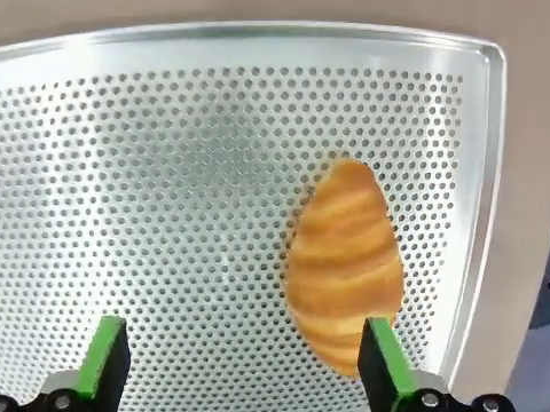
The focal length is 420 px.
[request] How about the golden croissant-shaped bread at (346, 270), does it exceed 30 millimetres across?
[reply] yes
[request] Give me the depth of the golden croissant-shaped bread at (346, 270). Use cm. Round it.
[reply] 22
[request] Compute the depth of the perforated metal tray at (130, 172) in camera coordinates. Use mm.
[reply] 237
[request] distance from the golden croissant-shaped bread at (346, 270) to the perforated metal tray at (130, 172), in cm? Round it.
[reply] 13
